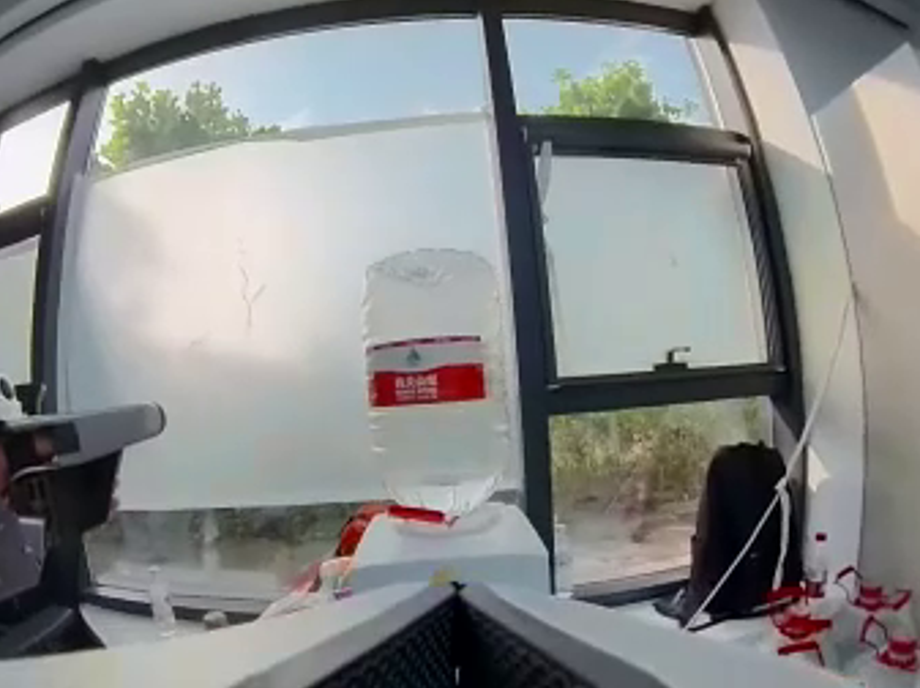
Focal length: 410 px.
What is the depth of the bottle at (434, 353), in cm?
64.5
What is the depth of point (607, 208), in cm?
119.4
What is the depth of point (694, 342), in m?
1.202
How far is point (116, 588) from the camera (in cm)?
113.8
